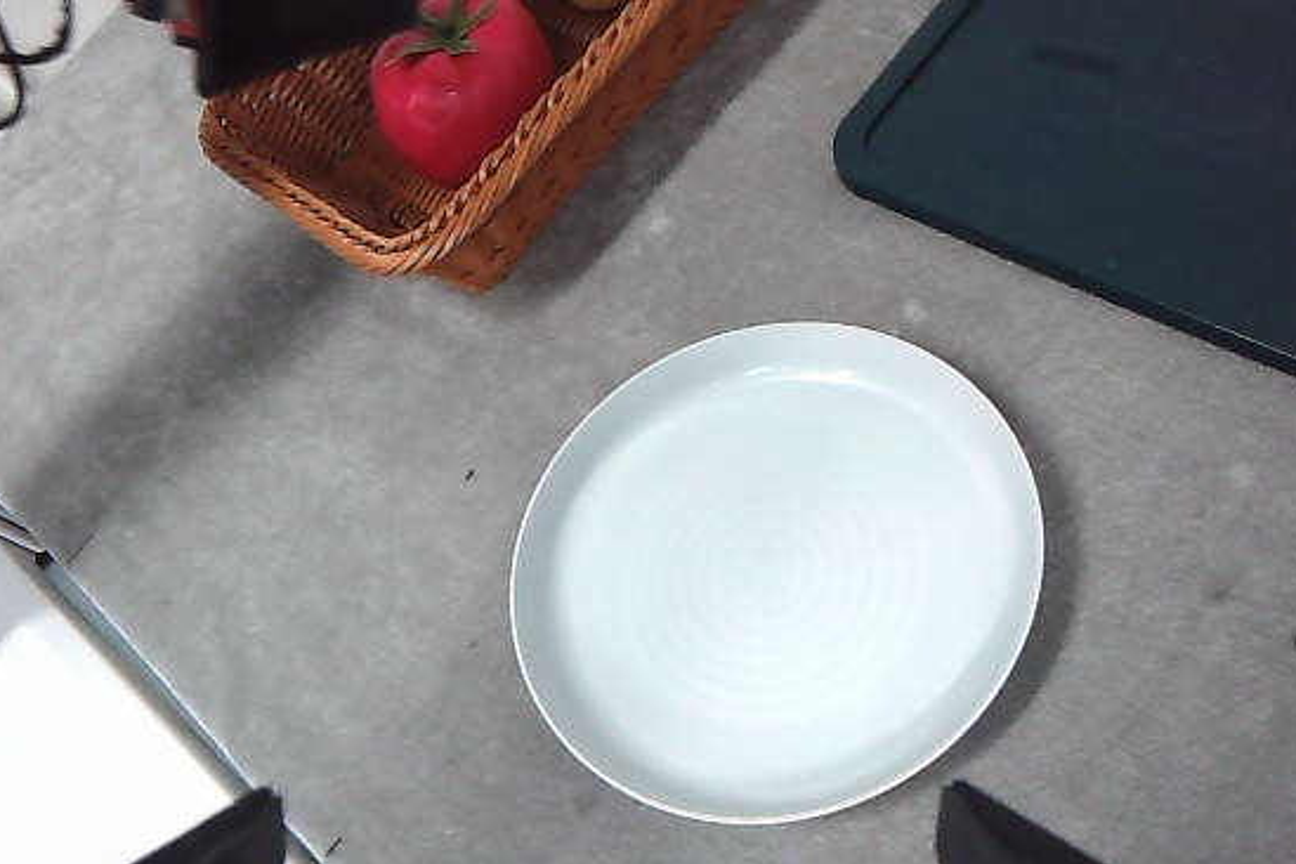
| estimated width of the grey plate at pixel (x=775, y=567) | 0.185 metres |
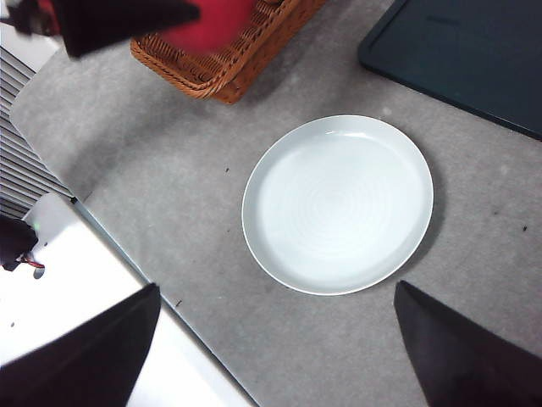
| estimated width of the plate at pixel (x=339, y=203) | 0.184 metres |
